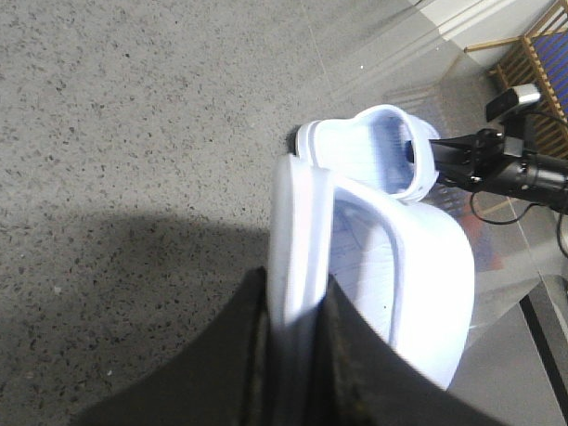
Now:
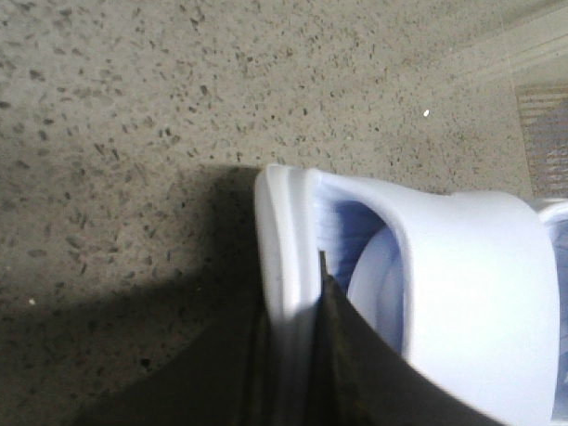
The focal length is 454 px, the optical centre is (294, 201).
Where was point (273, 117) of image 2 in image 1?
[125, 141]
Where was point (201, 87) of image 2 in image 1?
[70, 128]
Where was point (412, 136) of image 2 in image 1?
[242, 142]
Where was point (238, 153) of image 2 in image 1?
[102, 165]
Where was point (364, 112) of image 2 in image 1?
[198, 130]
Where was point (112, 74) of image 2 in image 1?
[9, 128]
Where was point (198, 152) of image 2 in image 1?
[73, 167]
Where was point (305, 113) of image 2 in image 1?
[150, 136]
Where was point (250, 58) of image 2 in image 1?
[102, 106]
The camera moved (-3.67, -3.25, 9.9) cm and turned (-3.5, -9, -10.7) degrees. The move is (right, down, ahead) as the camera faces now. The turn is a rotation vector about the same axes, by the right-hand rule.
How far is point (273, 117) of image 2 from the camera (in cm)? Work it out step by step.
Match in image 1: (125, 141)
Lens distortion: small
Corrected for the turn = (125, 141) rotated by (3.5, 9, 10.7) degrees = (216, 93)
Disparity in x = 216 - 273 = -57 px
Pixels from centre = 216 - 294 = -78 px
Depth = (focal length * move right - pixels from centre * move ahead) / disparity = (454 * (-3.67) - (-78) * 9.9) / (-57) = (-1666.18 - (-772.2)) / (-57) = -893.98 / (-57) = 15.7 cm
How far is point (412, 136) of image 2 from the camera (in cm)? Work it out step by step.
Match in image 1: (242, 142)
Lens distortion: small
Corrected for the turn = (242, 142) rotated by (3.5, 9, 10.7) degrees = (328, 112)
Disparity in x = 328 - 412 = -84 px
Pixels from centre = 328 - 294 = 34 px
Depth = (focal length * move right - pixels from centre * move ahead) / disparity = (454 * (-3.67) - 34 * 9.9) / (-84) = (-1666.18 - 336.6) / (-84) = -2002.78 / (-84) = 23.8 cm
